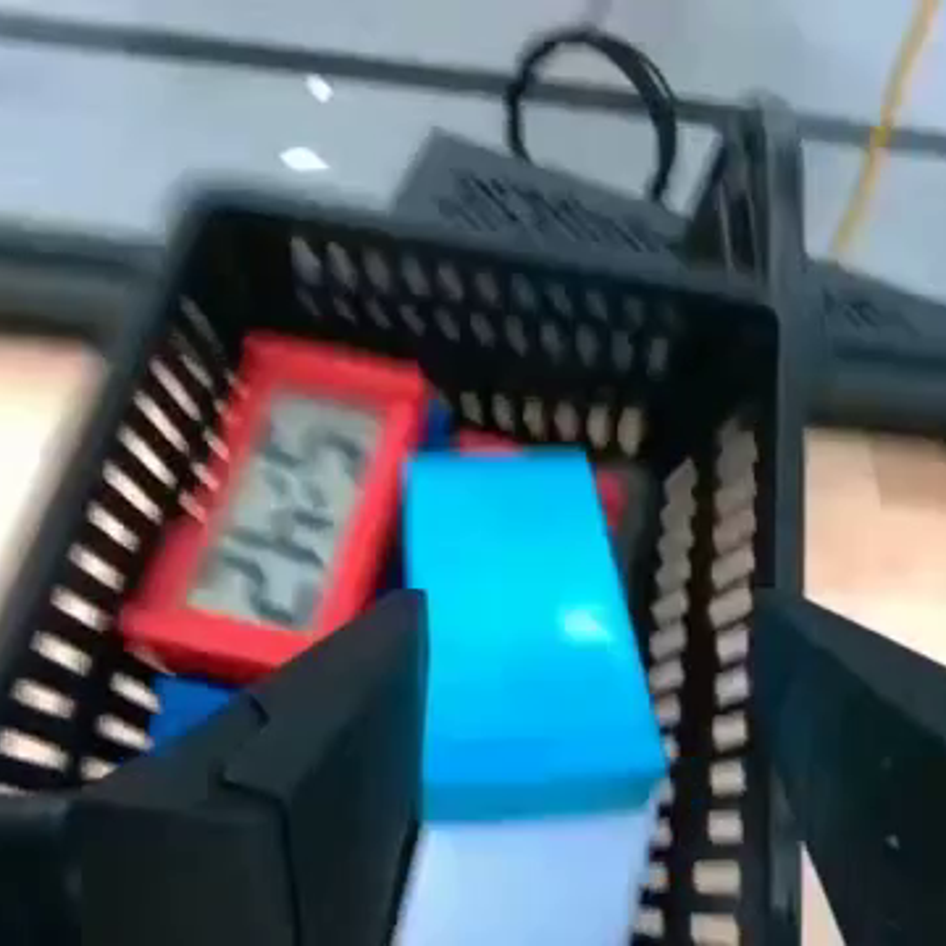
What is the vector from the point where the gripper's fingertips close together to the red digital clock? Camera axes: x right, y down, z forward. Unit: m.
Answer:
(-0.051, -0.003, 0.038)
